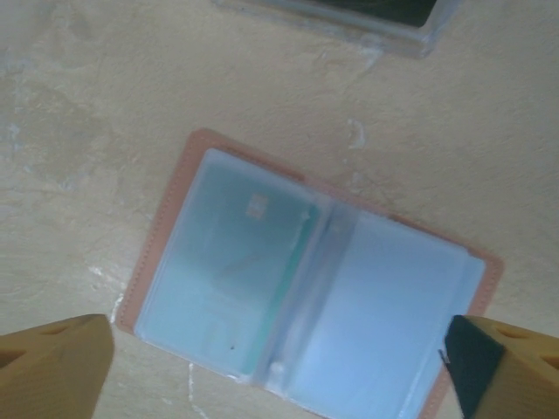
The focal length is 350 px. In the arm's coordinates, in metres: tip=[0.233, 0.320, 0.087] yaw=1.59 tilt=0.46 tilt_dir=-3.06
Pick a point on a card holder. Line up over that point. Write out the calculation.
Card holder: at (397, 305)
Going straight down, the gripper lands at: (285, 279)
Offset right in the picture ~ 0.052 m
Offset up in the picture ~ -0.012 m
Picture right, in the arm's axes = (cos(yaw), sin(yaw)) = (cos(1.59), sin(1.59)) = (-0.019, 1.000)
Picture up, in the arm's axes = (-sin(yaw), cos(yaw)) = (-1.000, -0.019)
Move = offset right * picture right + offset up * picture up = 0.052 * (-0.019, 1.000) + (-0.012) * (-1.000, -0.019) = (0.011, 0.052) m
Target = tip + move = (0.233, 0.320) + (0.011, 0.052) = (0.244, 0.372) m
Distance to move = sqrt(0.011**2 + 0.052**2) = 0.053 m
Lined up to begin with (within 0.02 m)? 0.053 >= 0.02, so no
